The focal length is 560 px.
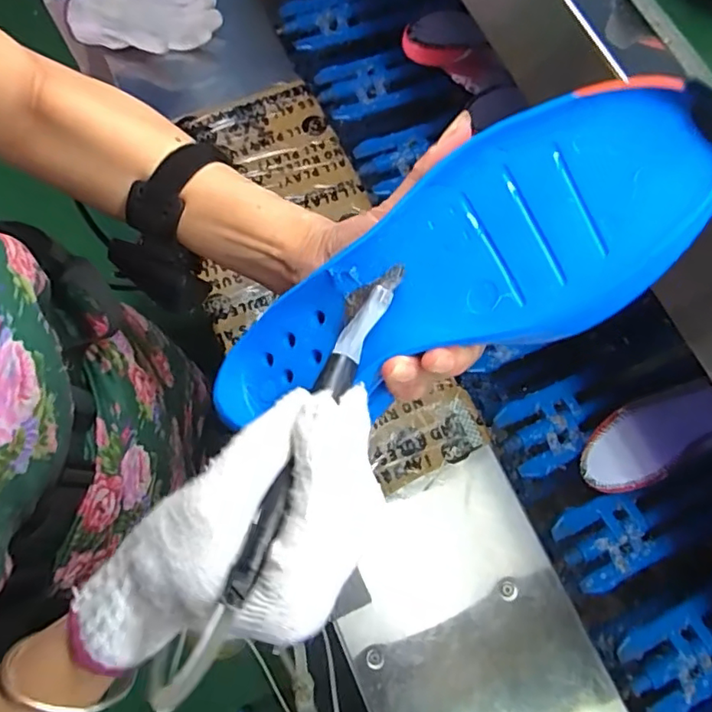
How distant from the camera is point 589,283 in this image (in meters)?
0.231

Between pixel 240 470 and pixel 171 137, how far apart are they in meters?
0.230

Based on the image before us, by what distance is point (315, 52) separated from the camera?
856 millimetres

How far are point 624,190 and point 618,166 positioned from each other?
10 mm

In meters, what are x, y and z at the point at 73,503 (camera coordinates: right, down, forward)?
(-0.173, 0.090, 0.344)

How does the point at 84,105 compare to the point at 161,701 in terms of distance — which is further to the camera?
the point at 84,105

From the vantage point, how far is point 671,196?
0.691ft

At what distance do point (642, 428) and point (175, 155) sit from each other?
0.557 meters

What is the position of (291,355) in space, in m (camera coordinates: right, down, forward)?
(-0.037, 0.000, 0.320)

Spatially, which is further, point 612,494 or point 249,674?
point 249,674

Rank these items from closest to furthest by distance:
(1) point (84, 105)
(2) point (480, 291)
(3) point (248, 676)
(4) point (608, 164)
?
(4) point (608, 164)
(2) point (480, 291)
(1) point (84, 105)
(3) point (248, 676)

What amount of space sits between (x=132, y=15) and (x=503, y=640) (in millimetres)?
915

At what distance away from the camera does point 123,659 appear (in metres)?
0.249

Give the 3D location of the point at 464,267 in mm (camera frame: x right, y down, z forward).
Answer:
(51, -42, 268)

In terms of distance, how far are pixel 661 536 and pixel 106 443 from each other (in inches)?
23.91

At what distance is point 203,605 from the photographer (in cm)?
22.5

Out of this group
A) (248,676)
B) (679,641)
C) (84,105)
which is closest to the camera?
(84,105)

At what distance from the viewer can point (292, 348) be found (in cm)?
31.9

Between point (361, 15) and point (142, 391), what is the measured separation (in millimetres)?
710

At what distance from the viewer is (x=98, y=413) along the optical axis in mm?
369

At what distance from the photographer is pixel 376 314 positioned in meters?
0.263

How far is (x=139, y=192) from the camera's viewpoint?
351 mm

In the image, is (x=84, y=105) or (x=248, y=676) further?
(x=248, y=676)
